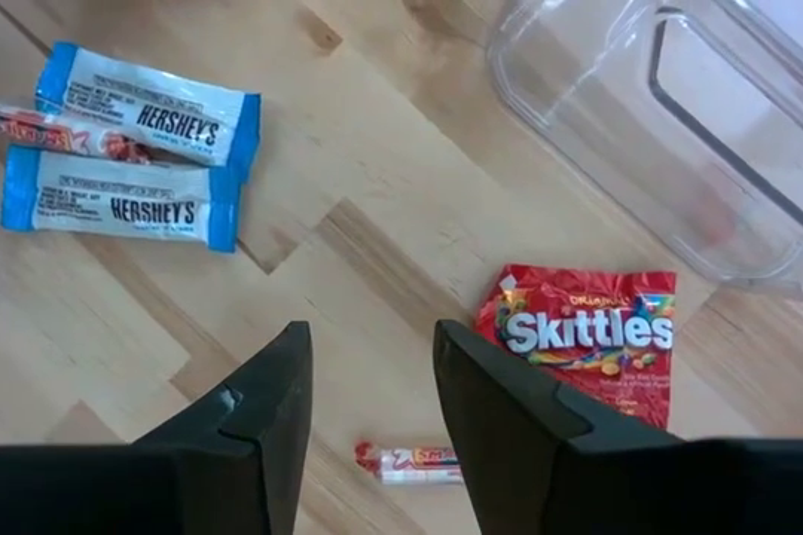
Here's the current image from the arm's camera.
Side of the red packet seen at (588, 335) with respect to the end effector: left or right?
A) right
B) left

A

Would the gripper still be short of the red packet seen at (588, 335) after advancing 10 centimetres in the direction it points?
A) No
B) Yes

A

